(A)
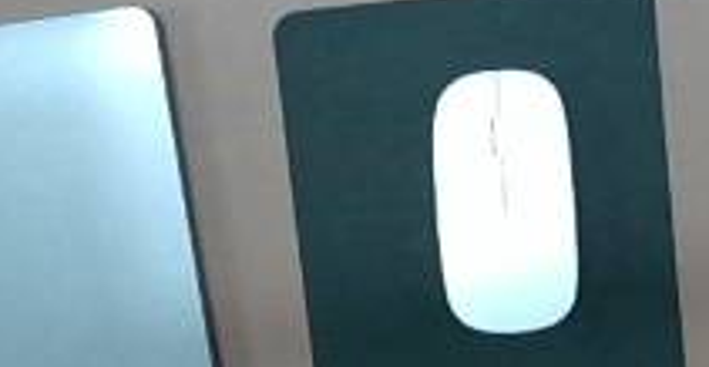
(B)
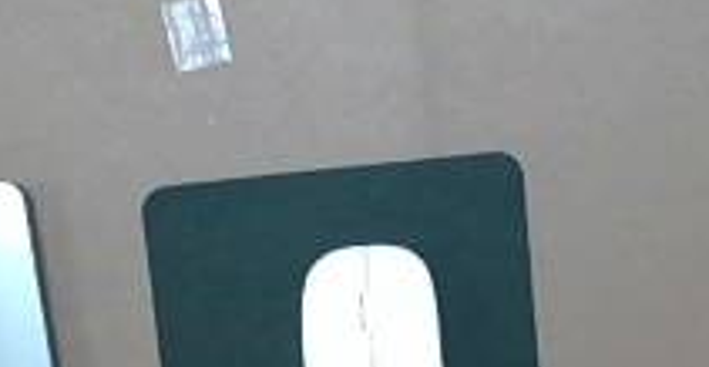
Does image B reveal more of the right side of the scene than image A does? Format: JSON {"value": "yes"}
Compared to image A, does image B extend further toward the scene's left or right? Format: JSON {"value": "right"}
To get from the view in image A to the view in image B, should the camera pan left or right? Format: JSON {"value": "right"}
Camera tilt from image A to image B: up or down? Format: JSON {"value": "up"}
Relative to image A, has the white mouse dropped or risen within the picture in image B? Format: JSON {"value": "dropped"}
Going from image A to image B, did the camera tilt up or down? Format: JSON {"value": "up"}
